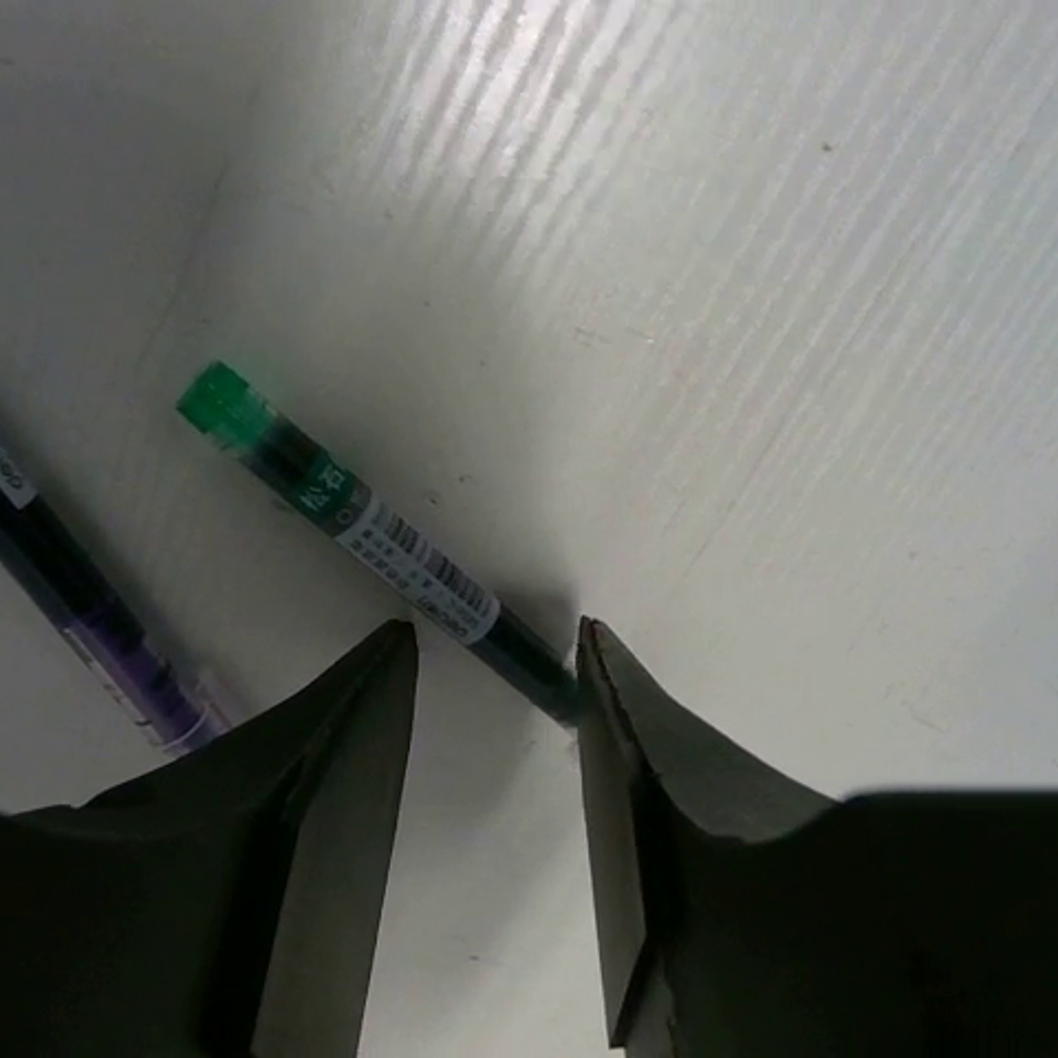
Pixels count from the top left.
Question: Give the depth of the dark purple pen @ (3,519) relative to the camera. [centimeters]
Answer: 11.8 cm

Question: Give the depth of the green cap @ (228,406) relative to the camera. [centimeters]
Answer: 12.1 cm

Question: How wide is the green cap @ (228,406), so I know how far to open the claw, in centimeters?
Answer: 1.2 cm

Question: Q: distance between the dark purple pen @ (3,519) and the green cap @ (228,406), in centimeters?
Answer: 3.4 cm

